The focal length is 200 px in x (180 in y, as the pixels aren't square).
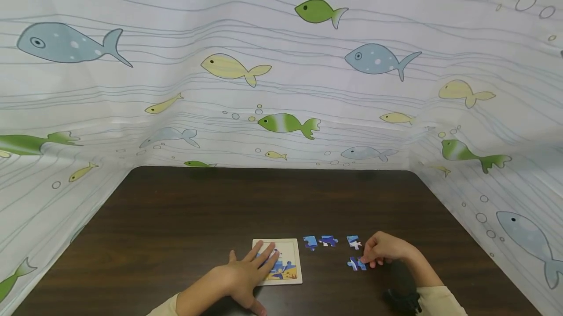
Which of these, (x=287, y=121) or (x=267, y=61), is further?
(x=287, y=121)

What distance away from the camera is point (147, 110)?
0.448m

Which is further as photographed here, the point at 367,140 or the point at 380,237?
the point at 367,140

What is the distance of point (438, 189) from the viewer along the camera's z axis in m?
0.674

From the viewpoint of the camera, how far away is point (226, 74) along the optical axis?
0.448 m

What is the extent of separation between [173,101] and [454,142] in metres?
0.749

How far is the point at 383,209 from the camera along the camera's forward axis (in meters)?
0.616

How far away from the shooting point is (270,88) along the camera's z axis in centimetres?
48.3

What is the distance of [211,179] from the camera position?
2.175 feet

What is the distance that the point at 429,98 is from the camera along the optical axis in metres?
0.506

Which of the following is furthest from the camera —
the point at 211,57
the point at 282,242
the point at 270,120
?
the point at 270,120

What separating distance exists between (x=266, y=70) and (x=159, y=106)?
25.4 cm

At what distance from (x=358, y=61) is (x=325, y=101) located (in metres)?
0.117

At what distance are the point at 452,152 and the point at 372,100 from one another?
292 mm

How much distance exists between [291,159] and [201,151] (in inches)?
10.99

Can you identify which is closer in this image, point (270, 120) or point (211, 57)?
point (211, 57)

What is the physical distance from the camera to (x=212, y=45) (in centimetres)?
39.8

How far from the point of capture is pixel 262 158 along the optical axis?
65.4 centimetres

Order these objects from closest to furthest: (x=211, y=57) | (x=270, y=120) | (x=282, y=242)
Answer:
(x=211, y=57), (x=282, y=242), (x=270, y=120)

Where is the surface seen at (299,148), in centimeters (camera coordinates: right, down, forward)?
(4.2, -3.3, 61.8)

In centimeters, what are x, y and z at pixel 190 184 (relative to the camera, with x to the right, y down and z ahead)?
(-29.4, 9.2, 62.8)

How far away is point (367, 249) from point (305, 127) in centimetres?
37.7

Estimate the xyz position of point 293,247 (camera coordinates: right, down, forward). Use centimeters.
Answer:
(2.0, 24.2, 49.3)
